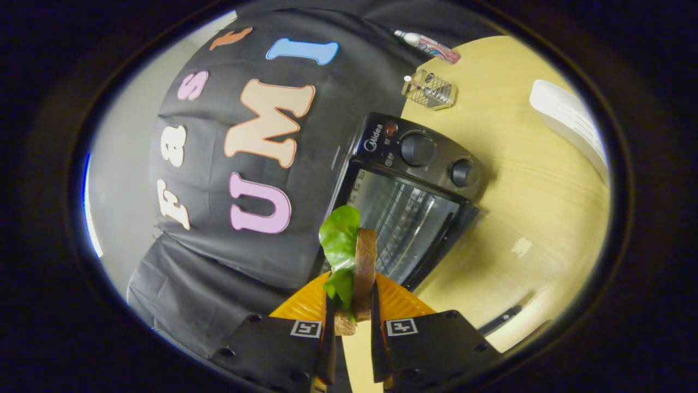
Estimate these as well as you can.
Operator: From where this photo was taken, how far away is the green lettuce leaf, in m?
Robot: 0.14
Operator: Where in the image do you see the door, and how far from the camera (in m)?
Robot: (436, 251), 0.22 m
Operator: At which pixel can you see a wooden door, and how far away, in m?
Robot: Not in this picture
